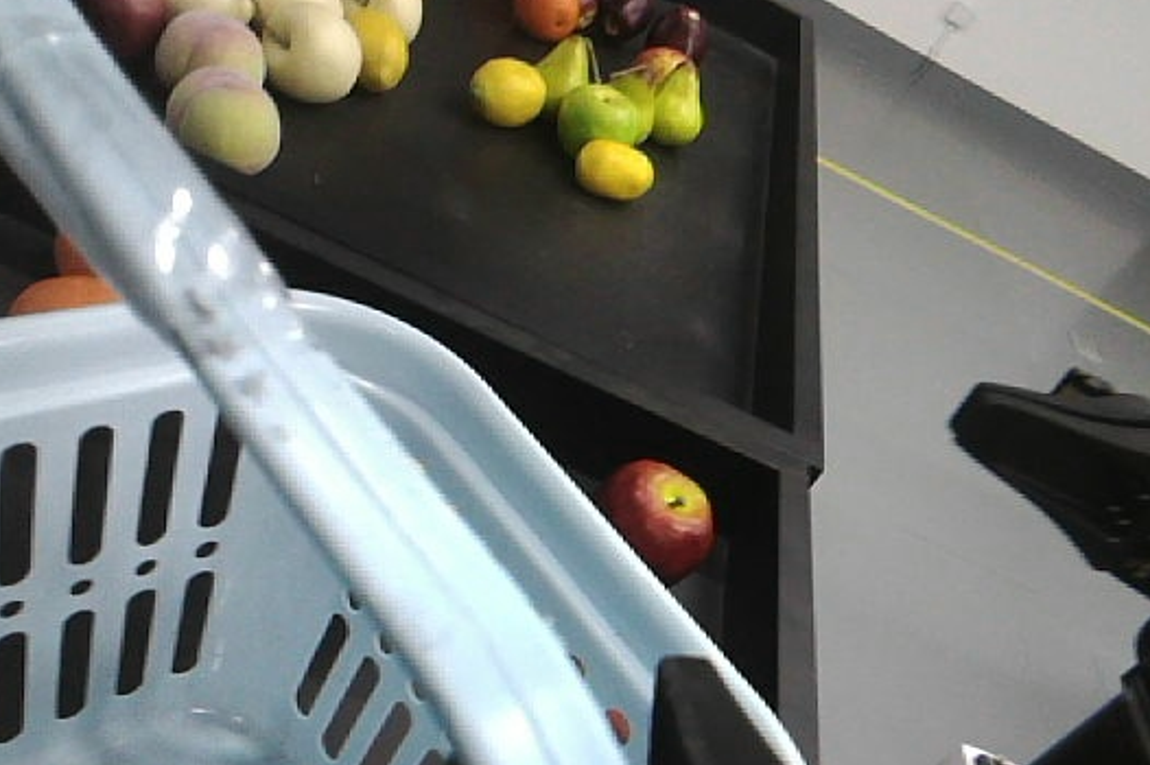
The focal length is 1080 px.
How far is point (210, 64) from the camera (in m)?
0.761
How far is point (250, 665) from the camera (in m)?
0.333
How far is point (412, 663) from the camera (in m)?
0.086
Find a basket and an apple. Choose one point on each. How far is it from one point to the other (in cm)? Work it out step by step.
Basket: at (224, 628), depth ≈ 32.7 cm
Apple: at (652, 499), depth ≈ 60.7 cm
Gap in the image plane ≈ 14.2 cm
Depth gap = 60.7 - 32.7 = 28.0 cm
Distance = √(gap in the image plane² + depth gap²) = √(14.2² + 28.0²) = 31.4 cm
